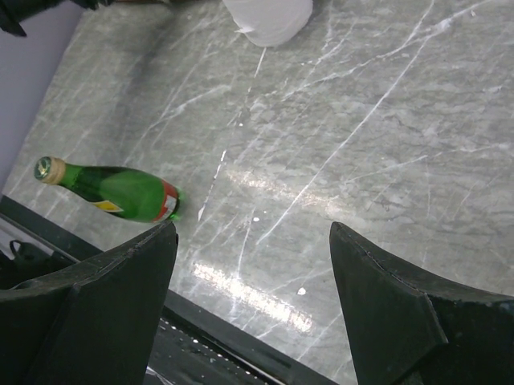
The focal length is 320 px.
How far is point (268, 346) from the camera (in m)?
0.371
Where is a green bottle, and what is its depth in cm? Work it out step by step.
Position in the image: (131, 194)
Opposite edges: (34, 172), (178, 205)
Size in pixels = sqrt((178 - 34)^2 + (205 - 172)^2) = 148 px
Real size: about 18.2 cm
Depth = focal length * real size / size in pixels = 320 * 18.2 / 148 = 39.4 cm
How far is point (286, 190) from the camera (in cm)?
40.7
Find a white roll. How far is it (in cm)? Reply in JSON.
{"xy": [268, 22], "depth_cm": 42.6}
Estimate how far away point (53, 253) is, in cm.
55.5
